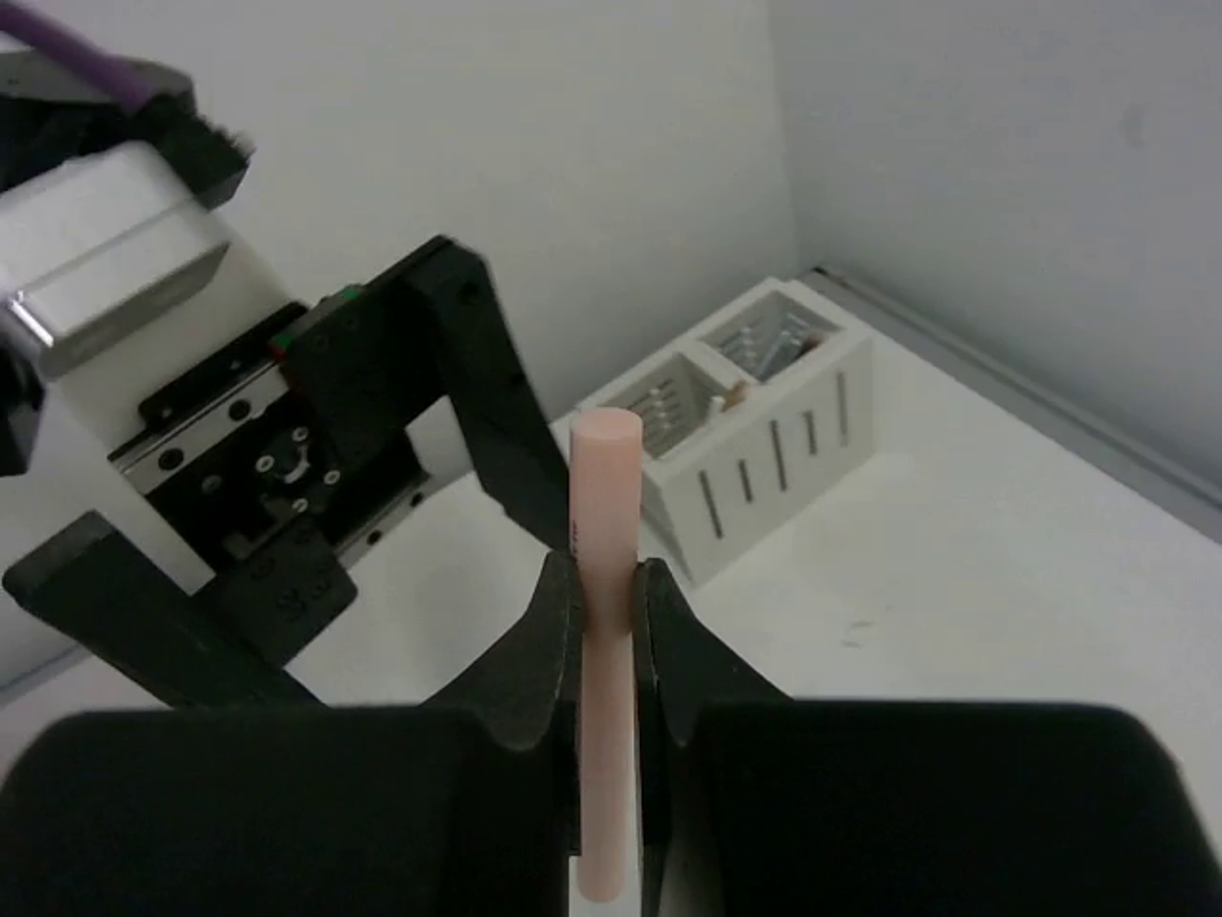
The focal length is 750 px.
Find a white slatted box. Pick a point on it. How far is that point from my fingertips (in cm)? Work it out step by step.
Where the fingertips would meet: at (611, 577), depth ≈ 14.9 cm
White slatted box: at (732, 469), depth ≈ 51.8 cm
Forward = object depth − fingertip depth = 51.8 − 14.9 = 36.9 cm
Right of the fingertips ≈ 7.6 cm
Down from the fingertips ≈ -2.1 cm
Distance = √(forward² + right² + down²) = √(36.9² + 7.6² + (-2.1)²) = 37.7 cm
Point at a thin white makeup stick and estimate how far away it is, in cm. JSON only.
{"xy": [604, 453], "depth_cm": 13.2}
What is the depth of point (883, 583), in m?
0.536
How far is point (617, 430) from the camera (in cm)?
13.2
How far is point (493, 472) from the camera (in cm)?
25.9
